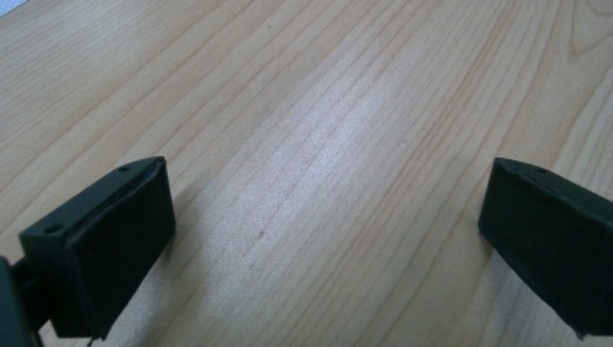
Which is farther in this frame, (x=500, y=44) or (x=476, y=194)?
(x=500, y=44)

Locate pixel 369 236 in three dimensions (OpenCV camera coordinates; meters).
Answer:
(0.019, 0.019, 0.097)

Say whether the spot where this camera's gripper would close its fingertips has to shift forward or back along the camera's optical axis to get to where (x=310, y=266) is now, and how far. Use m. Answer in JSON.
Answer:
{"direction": "back", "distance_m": 0.018}

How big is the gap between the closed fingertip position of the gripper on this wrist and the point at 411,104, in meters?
0.04

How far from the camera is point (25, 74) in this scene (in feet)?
0.39

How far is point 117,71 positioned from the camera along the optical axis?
11.9cm

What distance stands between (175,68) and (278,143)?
0.05 metres

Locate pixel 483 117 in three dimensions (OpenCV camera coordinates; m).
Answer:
(0.064, -0.020, 0.113)

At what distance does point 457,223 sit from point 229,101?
88 mm

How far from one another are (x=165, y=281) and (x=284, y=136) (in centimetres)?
5.8

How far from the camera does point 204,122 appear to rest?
0.364 ft

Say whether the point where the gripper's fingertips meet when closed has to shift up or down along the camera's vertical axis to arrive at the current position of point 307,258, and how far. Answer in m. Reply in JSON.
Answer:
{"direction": "down", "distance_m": 0.023}

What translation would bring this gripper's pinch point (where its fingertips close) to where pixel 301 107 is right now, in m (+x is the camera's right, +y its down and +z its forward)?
(-0.012, -0.026, 0.002)

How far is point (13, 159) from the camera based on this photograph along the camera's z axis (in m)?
0.10

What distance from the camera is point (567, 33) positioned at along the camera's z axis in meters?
0.13

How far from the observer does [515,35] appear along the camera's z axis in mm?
129

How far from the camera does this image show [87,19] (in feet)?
0.42

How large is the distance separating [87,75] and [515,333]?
166 mm

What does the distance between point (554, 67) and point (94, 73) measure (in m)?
0.18

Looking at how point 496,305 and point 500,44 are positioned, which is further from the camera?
point 500,44

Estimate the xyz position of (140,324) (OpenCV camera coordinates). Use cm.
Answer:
(-4.6, 4.2, 8.7)

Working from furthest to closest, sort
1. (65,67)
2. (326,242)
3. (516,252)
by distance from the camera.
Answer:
(65,67) → (326,242) → (516,252)

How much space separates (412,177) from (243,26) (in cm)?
9.0

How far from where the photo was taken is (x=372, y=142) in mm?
109

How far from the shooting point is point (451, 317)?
0.290 ft

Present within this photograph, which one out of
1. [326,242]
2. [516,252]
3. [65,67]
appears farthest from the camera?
[65,67]

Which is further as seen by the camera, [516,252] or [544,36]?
[544,36]
